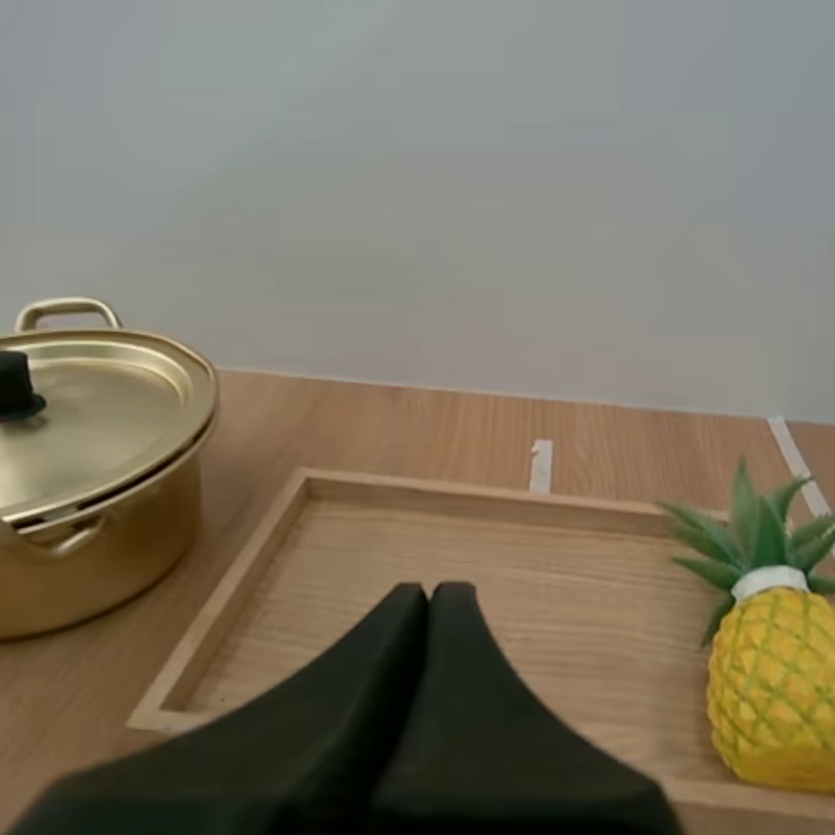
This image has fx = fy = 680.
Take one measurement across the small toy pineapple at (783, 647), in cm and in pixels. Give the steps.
True size: about 13.0 cm
Edge pixels: (739, 468), (820, 791)
Size in the image = sqrt((820 - 739)^2 + (791 - 468)^2) = 333 px
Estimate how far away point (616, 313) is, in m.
0.457
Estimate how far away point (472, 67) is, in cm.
38.8
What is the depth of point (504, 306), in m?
0.463
